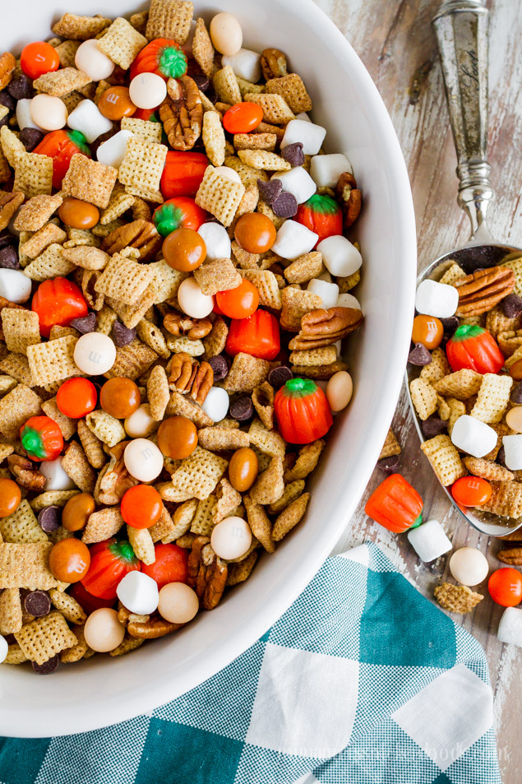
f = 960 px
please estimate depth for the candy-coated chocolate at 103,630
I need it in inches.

Approximately 12.6in

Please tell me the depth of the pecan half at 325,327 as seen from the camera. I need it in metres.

Approximately 0.322m

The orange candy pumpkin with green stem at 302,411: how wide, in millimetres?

Approximately 18mm

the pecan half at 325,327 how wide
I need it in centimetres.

Approximately 1.2cm

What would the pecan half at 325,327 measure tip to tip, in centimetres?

Approximately 2.7cm

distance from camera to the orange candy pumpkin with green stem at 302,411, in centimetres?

Approximately 31.9cm

